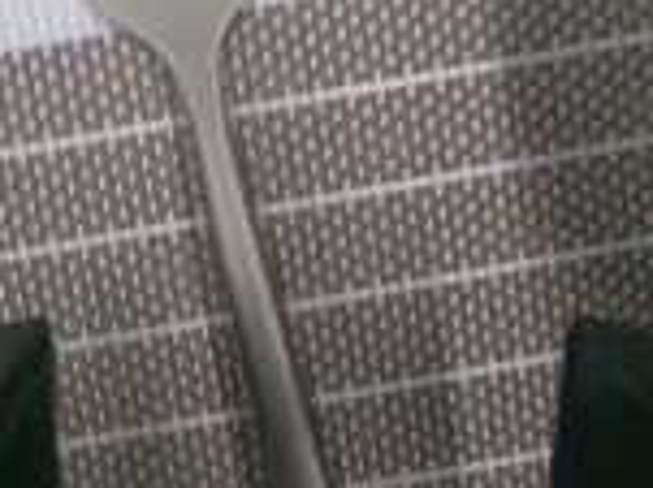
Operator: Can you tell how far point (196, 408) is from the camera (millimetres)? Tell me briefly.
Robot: Around 122 mm.
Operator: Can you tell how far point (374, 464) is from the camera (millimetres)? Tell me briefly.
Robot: Around 125 mm.
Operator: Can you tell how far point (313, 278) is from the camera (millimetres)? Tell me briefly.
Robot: Around 122 mm.
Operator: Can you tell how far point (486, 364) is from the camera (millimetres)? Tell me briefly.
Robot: Around 126 mm.
